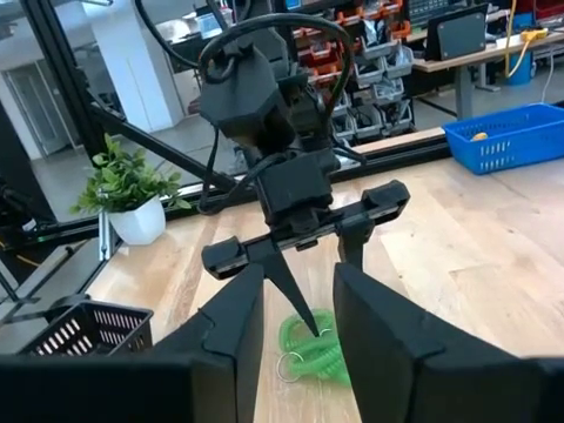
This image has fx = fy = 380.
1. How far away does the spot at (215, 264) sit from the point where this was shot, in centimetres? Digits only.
31.5
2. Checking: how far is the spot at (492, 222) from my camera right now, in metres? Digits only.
0.452
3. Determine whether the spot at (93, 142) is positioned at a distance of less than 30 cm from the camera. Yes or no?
no
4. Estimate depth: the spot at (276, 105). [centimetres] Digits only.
30.6
